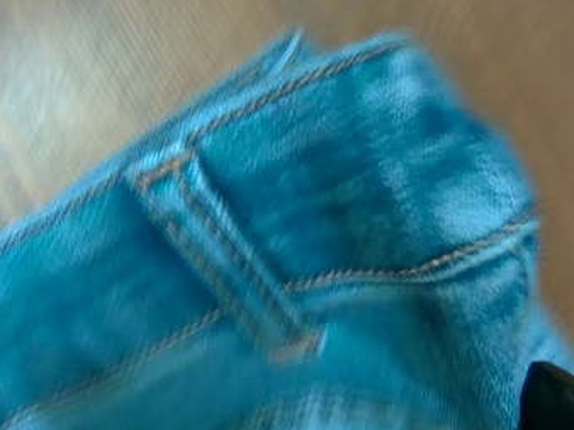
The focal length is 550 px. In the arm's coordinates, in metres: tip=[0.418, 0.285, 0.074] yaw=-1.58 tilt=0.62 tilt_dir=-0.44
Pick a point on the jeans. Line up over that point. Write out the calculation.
Jeans: pixel (250, 328)
Spot straight below the gripper: (179, 326)
Gap right in the image ≈ 0.023 m
Gap up in the image ≈ -0.001 m
Image right, in the arm's axes = (cos(yaw), sin(yaw)) = (cos(-1.58), sin(-1.58)) = (-0.009, -1.000)
Image up, in the arm's axes = (-sin(yaw), cos(yaw)) = (1.000, -0.009)
Move = gap right * image right + gap up * image up = 0.023 * (-0.009, -1.000) + (-0.001) * (1.000, -0.009) = (-0.001, -0.023) m
Target = tip + move = (0.418, 0.285) + (-0.001, -0.023) = (0.417, 0.262) m
Distance to move = sqrt((-0.001)^2 + (-0.023)^2) = 0.023 m
Already lined up (within 0.02 m)? 0.023 >= 0.02, so no
